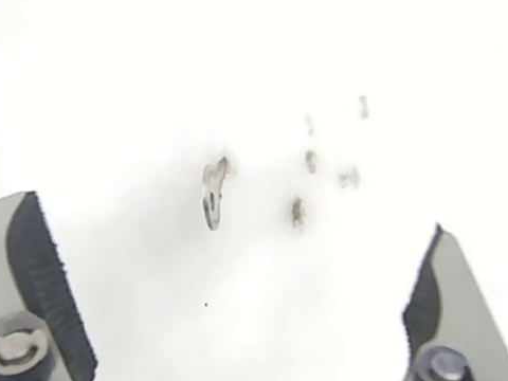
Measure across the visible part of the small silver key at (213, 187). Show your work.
Physical size: about 2.2 cm
Opposite edges: (206, 222), (219, 158)
Apparent size = sqrt((219 - 206)^2 + (222 - 158)^2) = 65 px
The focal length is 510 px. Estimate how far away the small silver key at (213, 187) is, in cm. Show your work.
Depth = focal length * physical size / apparent size = 510 * 2.2 / 65 = 17.3 cm
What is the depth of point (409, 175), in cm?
20.5
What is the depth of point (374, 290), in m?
0.215
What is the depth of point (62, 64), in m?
0.146
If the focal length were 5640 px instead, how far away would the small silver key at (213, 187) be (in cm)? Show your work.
Depth = focal length * physical size / apparent size = 5640 * 2.2 / 65 = 190.9 cm
